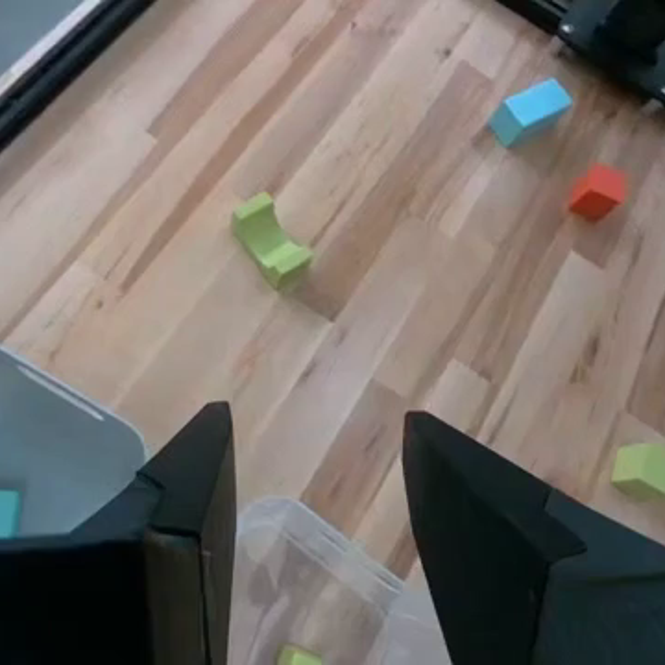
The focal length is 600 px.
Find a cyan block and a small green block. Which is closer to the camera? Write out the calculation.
Cyan block: pixel (532, 109), depth ≈ 50.2 cm
Small green block: pixel (647, 471), depth ≈ 42.0 cm
Comparison: 42.0 < 50.2
Answer: small green block
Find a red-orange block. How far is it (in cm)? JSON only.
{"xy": [601, 187], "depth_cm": 49.0}
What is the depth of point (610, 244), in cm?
51.1
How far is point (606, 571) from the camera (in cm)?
5.6
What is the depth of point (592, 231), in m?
0.511
